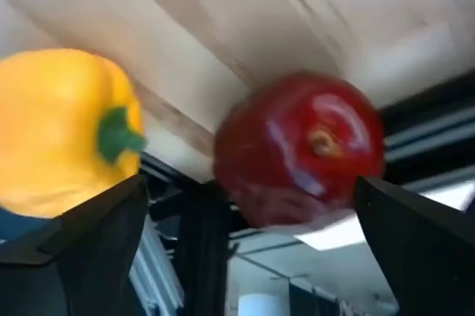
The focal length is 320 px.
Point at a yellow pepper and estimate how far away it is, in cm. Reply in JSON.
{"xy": [35, 131], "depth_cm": 12.7}
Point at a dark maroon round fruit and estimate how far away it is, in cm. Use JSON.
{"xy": [300, 150], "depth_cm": 13.2}
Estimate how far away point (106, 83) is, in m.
0.14
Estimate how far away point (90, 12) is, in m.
0.16
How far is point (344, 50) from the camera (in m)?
0.17
